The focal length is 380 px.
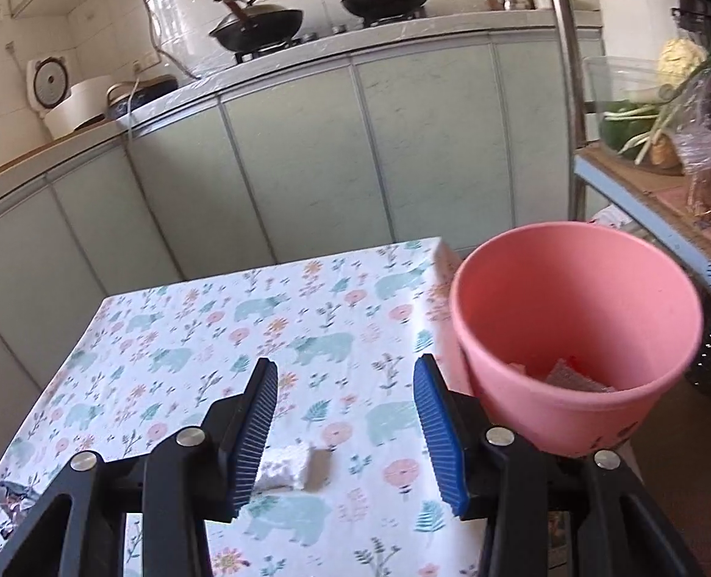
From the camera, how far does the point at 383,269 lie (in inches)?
16.65

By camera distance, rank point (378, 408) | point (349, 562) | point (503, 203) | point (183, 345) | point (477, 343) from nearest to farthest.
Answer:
point (349, 562)
point (477, 343)
point (378, 408)
point (183, 345)
point (503, 203)

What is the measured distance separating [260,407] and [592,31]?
1.256 meters

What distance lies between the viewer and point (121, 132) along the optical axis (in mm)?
965

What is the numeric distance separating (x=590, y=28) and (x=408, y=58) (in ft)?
1.938

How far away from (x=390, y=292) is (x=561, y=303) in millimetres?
197

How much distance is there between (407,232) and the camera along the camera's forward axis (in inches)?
46.13

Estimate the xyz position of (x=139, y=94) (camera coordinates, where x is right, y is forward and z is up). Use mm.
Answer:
(-730, 993, 648)

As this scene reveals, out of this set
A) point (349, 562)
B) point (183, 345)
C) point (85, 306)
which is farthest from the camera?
point (85, 306)

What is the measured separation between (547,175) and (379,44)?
0.643 meters

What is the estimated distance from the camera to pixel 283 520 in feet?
0.695

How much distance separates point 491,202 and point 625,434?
969mm

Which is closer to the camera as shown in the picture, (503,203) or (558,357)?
(558,357)

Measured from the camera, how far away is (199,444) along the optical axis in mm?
73

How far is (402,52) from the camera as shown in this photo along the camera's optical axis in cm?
85.6

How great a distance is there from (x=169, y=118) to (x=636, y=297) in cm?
119.9

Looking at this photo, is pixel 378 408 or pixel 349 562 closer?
pixel 349 562

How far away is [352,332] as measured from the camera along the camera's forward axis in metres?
0.357

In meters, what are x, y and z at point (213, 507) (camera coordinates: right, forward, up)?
(-0.029, 0.064, -0.045)

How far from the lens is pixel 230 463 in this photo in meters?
0.073

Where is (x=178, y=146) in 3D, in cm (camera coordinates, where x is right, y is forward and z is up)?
(-54.9, 101.7, 43.8)

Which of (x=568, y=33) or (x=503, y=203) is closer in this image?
(x=568, y=33)

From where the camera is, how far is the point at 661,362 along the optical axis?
26.5cm
